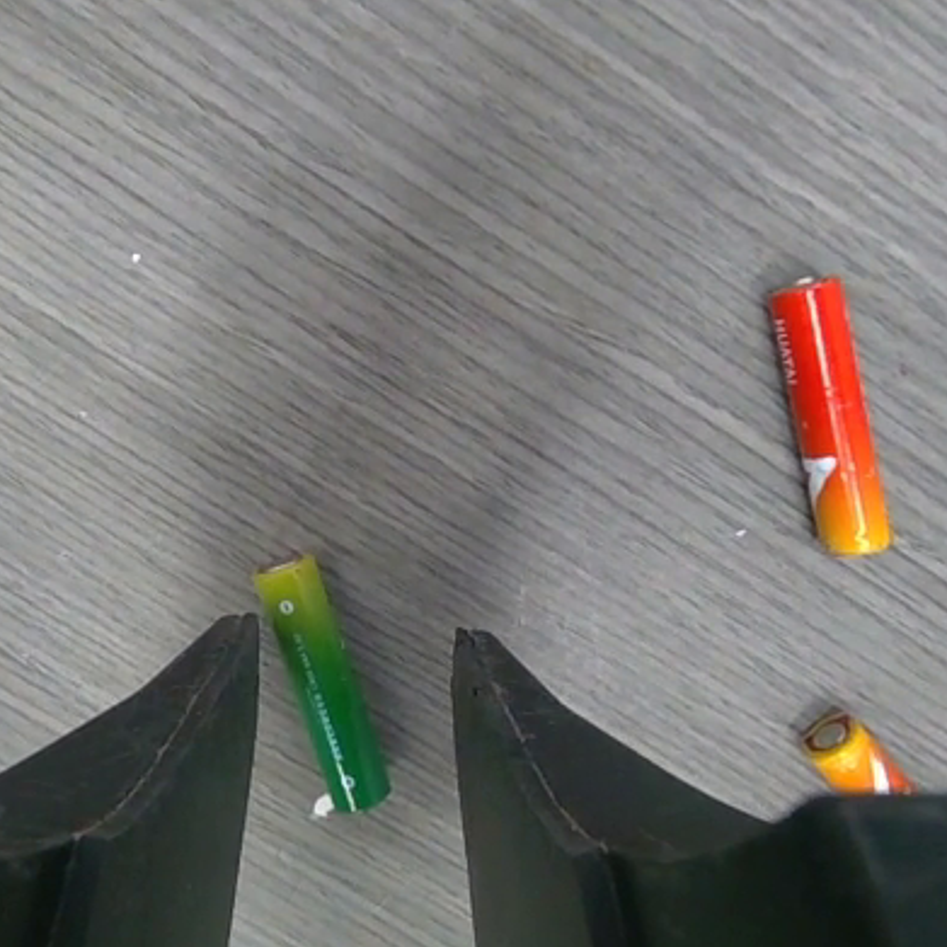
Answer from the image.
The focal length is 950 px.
Lengthwise, the green battery @ (294, 592) comes in at around 43 millimeters.
At full length, the red-orange battery @ (810, 313) measures close to 43 millimeters.
The range from the camera to the red-orange battery @ (810, 313) is 140 millimeters.
